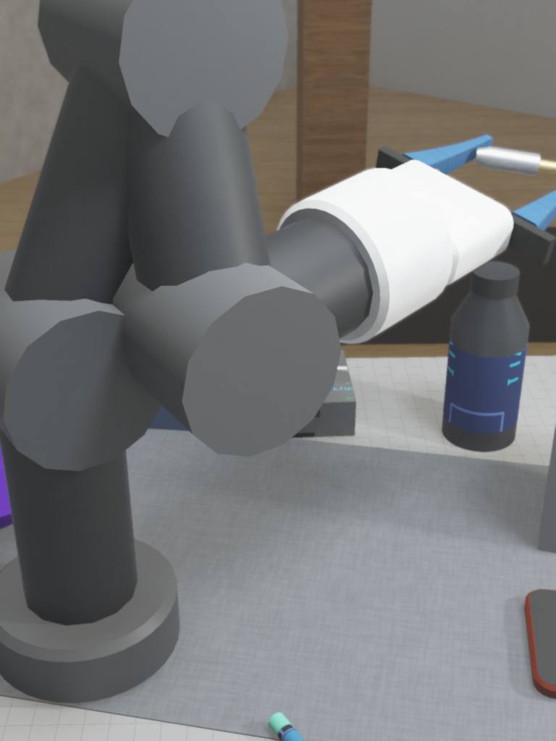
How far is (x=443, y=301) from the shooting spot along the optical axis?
89.01 inches

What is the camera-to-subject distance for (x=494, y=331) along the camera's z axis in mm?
658

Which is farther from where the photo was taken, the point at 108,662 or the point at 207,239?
the point at 108,662

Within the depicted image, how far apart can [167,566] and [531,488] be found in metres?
0.25

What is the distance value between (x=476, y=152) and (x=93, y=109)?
0.826 feet

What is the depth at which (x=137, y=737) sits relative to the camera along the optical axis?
0.49 m

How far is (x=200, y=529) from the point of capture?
62.7 centimetres

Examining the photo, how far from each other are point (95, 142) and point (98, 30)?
0.04 m

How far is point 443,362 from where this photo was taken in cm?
80.9

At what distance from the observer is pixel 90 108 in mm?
413

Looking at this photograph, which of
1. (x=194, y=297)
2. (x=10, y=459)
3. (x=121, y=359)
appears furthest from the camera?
(x=10, y=459)

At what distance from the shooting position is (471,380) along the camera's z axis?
677mm

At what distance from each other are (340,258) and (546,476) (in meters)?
0.29

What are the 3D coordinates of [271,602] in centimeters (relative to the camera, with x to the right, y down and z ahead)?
(-0.3, 12.7, 57.1)

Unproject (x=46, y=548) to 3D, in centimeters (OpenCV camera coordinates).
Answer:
(-10.7, 8.3, 48.4)

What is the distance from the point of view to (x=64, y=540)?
481 millimetres

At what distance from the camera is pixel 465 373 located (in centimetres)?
67.7

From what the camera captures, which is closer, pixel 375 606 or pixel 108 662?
pixel 108 662

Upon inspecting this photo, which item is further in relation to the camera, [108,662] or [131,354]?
[108,662]

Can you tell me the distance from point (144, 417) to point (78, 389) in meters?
0.04

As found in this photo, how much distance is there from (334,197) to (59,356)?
5.63 inches

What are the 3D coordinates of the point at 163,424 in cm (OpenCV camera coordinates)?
(-7.9, 3.7, 72.1)

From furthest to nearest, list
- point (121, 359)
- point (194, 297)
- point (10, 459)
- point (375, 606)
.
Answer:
point (375, 606)
point (10, 459)
point (121, 359)
point (194, 297)
